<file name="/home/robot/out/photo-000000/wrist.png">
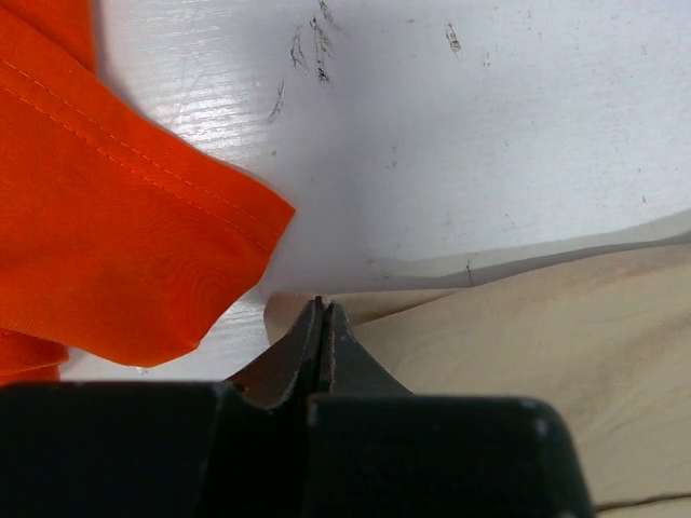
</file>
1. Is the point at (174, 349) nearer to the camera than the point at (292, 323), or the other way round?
the point at (174, 349)
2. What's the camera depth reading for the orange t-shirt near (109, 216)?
about 128 millimetres
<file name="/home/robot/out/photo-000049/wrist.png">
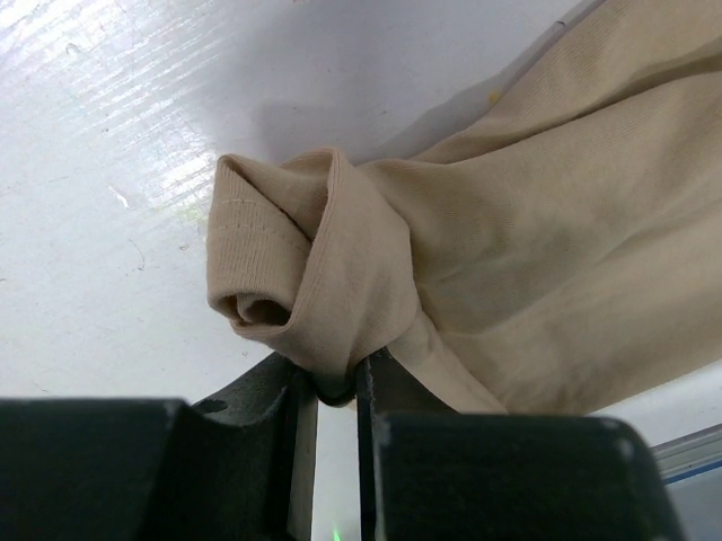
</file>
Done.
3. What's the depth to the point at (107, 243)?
about 131 millimetres
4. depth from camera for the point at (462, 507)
about 29 millimetres
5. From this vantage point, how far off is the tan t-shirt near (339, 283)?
about 110 millimetres
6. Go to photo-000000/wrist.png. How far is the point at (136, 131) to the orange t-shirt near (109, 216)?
about 29 millimetres
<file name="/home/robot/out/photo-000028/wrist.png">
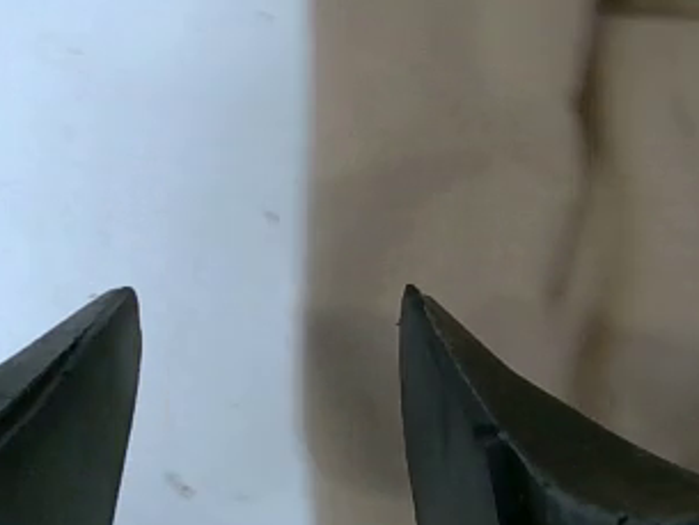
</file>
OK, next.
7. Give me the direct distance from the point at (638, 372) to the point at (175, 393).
about 123 millimetres
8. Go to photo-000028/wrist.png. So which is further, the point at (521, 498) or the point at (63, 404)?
the point at (63, 404)
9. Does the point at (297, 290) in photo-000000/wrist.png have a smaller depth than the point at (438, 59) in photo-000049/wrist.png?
no
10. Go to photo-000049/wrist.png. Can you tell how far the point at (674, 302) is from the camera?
about 196 millimetres
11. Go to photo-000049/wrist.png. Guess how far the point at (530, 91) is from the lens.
about 118 millimetres
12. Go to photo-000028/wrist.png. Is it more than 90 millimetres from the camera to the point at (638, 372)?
yes
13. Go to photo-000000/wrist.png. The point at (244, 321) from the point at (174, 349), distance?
about 33 millimetres
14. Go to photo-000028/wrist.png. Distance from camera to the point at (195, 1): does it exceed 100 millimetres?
yes
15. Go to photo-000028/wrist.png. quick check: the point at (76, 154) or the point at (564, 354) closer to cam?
the point at (564, 354)
